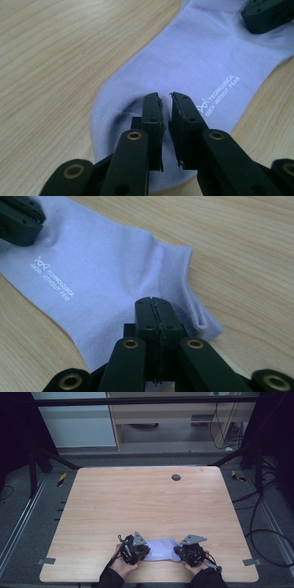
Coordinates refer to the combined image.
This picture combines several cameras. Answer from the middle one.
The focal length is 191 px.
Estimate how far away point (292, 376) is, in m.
0.10
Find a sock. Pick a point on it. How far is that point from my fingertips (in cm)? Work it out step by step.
Where the fingertips would meet: pixel (149, 311), depth ≈ 11.2 cm
Sock: pixel (99, 267), depth ≈ 11.8 cm
Ahead = object depth − fingertip depth = 11.8 − 11.2 = 0.6 cm
Right of the fingertips ≈ -3.0 cm
Down from the fingertips ≈ -2.7 cm
Distance = √(ahead² + right² + down²) = √(0.6² + (-3.0)² + (-2.7)²) = 4.1 cm
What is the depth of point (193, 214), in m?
0.15
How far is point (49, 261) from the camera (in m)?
0.13
